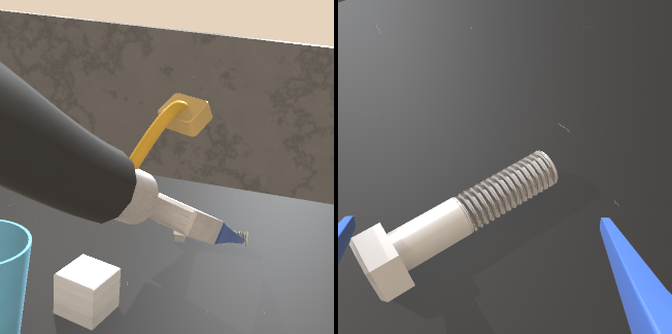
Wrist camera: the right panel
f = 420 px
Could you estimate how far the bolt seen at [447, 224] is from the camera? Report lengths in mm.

185 mm

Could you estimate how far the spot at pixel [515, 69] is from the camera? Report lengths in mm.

276 mm

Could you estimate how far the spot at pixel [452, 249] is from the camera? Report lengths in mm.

204 mm

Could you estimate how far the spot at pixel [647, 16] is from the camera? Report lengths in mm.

309 mm

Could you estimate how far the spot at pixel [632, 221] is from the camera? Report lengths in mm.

215 mm

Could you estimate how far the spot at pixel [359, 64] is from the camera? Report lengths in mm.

275 mm

